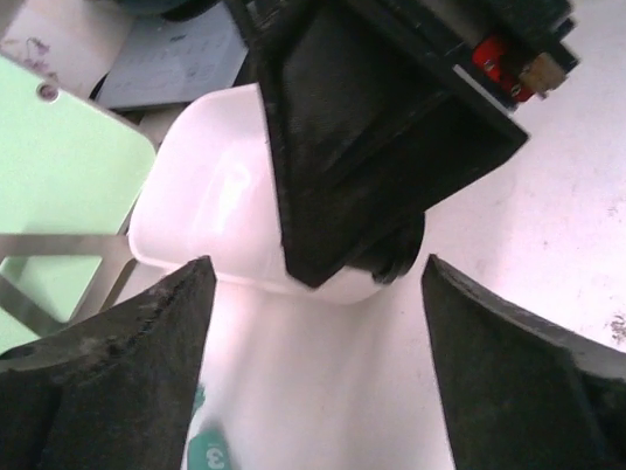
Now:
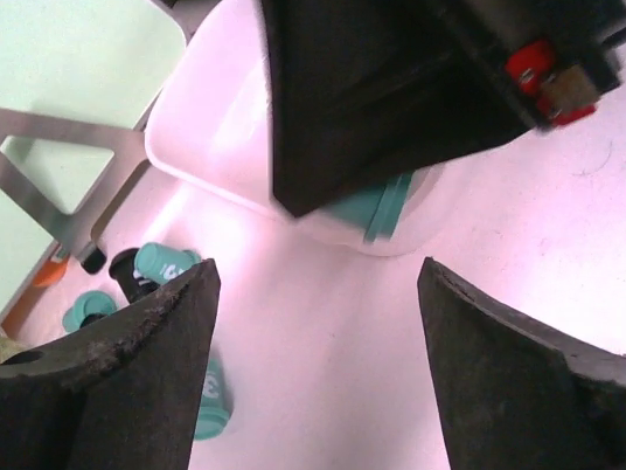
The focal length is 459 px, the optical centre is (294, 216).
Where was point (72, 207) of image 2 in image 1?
[67, 315]
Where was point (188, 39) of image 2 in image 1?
[157, 148]
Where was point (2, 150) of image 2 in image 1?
[0, 271]
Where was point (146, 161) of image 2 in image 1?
[132, 261]
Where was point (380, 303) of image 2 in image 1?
[358, 344]
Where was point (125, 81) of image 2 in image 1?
[105, 193]
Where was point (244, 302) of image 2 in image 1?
[239, 371]
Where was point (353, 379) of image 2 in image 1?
[347, 419]
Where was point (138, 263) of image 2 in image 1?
hidden
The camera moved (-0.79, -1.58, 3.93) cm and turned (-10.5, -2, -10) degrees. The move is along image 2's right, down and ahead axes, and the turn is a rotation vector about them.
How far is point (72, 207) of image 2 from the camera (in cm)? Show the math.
Match in image 1: (67, 315)
Lens distortion: small
Without the rotation = (67, 315) rotated by (10.5, 2, 10) degrees = (84, 191)
Disparity in y = 191 - 207 = -16 px
Pixels from centre = 191 - 216 = -25 px
Depth = (focal length × move down - pixels from centre × move ahead) / disparity = (459 × (-1.58) - (-25) × 3.93) / (-16) = (-725.22 - (-98.25)) / (-16) = -626.97 / (-16) = 39.2 cm
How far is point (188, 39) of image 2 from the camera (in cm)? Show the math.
Match in image 1: (157, 148)
Lens distortion: small
Without the rotation = (157, 148) rotated by (10.5, 2, 10) degrees = (190, 37)
Disparity in x = 190 - 188 = 2 px, too small to triangulate
Depth ≈ 38.3 cm
